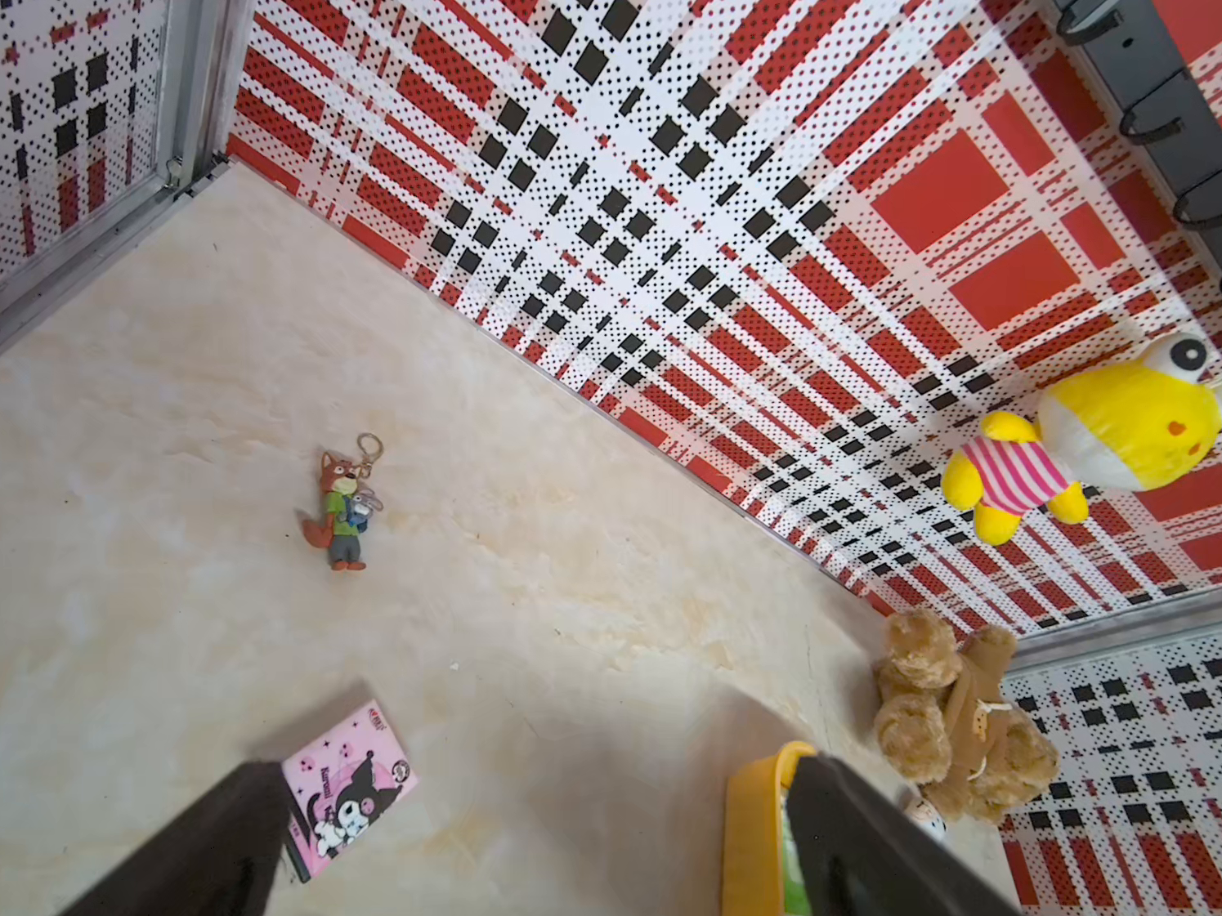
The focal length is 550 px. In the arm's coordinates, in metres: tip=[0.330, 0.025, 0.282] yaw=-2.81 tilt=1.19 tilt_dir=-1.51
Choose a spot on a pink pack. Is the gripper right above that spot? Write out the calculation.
Pink pack: pixel (345, 773)
Spot straight below the gripper: (234, 870)
Gap right in the image ≈ 0.038 m
Gap up in the image ≈ 0.041 m
Image right, in the arm's axes = (cos(yaw), sin(yaw)) = (cos(-2.81), sin(-2.81)) = (-0.946, -0.326)
Image up, in the arm's axes = (-sin(yaw), cos(yaw)) = (0.326, -0.946)
Move = gap right * image right + gap up * image up = 0.038 * (-0.946, -0.326) + 0.041 * (0.326, -0.946) = (-0.023, -0.051) m
New position = tip + move = (0.330, 0.025) + (-0.023, -0.051) = (0.307, -0.026) m
Length of the move = sqrt((-0.023)^2 + (-0.051)^2) = 0.056 m
Lined up (within 0.02 m)? 0.056 >= 0.02, so no
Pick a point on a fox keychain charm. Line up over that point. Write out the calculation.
Fox keychain charm: pixel (351, 504)
Spot straight below the gripper: (234, 870)
Gap right in the image ≈ 0.012 m
Gap up in the image ≈ 0.198 m
Image right, in the arm's axes = (cos(yaw), sin(yaw)) = (cos(-2.81), sin(-2.81)) = (-0.946, -0.326)
Image up, in the arm's axes = (-sin(yaw), cos(yaw)) = (0.326, -0.946)
Move = gap right * image right + gap up * image up = 0.012 * (-0.946, -0.326) + 0.198 * (0.326, -0.946) = (0.053, -0.191) m
New position = tip + move = (0.330, 0.025) + (0.053, -0.191) = (0.383, -0.166) m
Length of the move = sqrt(0.053^2 + (-0.191)^2) = 0.198 m
Lined up already (within 0.02 m)? 0.198 >= 0.02, so no
